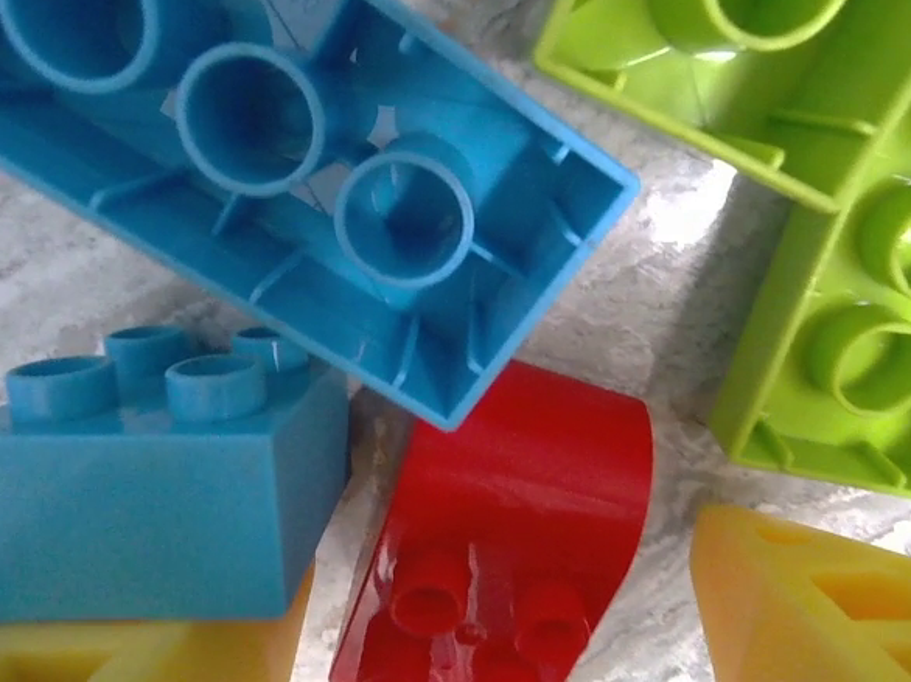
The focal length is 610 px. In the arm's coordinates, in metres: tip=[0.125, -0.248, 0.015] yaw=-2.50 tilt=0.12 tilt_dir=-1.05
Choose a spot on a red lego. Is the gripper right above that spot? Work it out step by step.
Red lego: at (504, 550)
Going straight down, the gripper lands at: (501, 539)
Offset right in the picture ≈ 0.000 m
Offset up in the picture ≈ 0.012 m
Picture right, in the arm's axes = (cos(yaw), sin(yaw)) = (cos(-2.50), sin(-2.50)) = (-0.801, -0.598)
Picture up, in the arm's axes = (-sin(yaw), cos(yaw)) = (0.598, -0.801)
Move = offset right × picture right + offset up × picture up = 0.000 × (-0.801, -0.598) + 0.012 × (0.598, -0.801) = (0.007, -0.010) m
New position = tip + move = (0.125, -0.248) + (0.007, -0.010) = (0.132, -0.258) m
Distance to move = √(0.007² + (-0.010)²) = 0.012 m
Lined up (within 0.02 m)? 0.012 < 0.02, so yes
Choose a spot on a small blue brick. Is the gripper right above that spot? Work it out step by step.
Small blue brick: at (165, 479)
Going straight down, the gripper lands at: (501, 539)
Offset right in the picture ≈ -0.031 m
Offset up in the picture ≈ 0.031 m
Picture right, in the arm's axes = (cos(yaw), sin(yaw)) = (cos(-2.50), sin(-2.50)) = (-0.801, -0.598)
Picture up, in the arm's axes = (-sin(yaw), cos(yaw)) = (0.598, -0.801)
Move = offset right × picture right + offset up × picture up = -0.031 × (-0.801, -0.598) + 0.031 × (0.598, -0.801) = (0.043, -0.006) m
New position = tip + move = (0.125, -0.248) + (0.043, -0.006) = (0.168, -0.254) m
Distance to move = √(0.043² + (-0.006)²) = 0.043 m
Lined up (within 0.02 m)? 0.043 ≥ 0.02, so no
